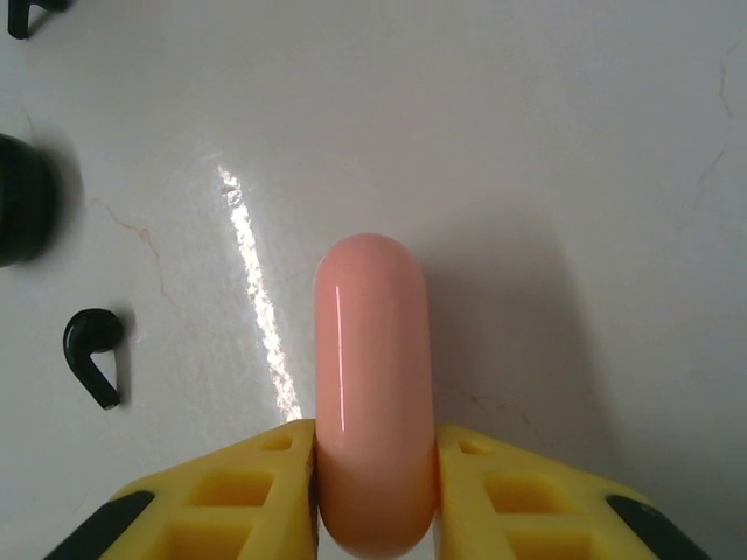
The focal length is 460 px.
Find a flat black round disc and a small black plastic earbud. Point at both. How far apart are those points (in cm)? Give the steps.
Flat black round disc: pixel (18, 198), depth: about 15.5 cm
Small black plastic earbud: pixel (91, 350), depth: about 14.7 cm
Gap in the image plane: about 5.9 cm
Depth gap = 15.5 - 14.7 = 0.8 cm
Total distance = sqrt(gap in the image plane^2 + depth gap^2) = sqrt(5.9^2 + 0.8^2) = 6.0 cm
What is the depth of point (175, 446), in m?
0.14
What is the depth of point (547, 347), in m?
0.10
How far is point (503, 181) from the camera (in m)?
0.11
